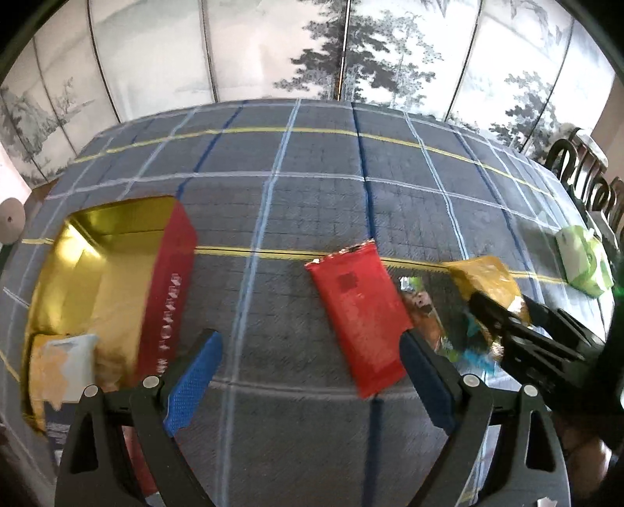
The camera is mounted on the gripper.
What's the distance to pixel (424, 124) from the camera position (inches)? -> 14.3
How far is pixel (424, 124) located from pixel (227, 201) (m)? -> 0.387
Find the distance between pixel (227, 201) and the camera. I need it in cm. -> 23.3
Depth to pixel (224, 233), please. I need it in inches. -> 8.4
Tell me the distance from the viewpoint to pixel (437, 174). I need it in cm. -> 27.8
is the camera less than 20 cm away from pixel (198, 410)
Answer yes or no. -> Yes.
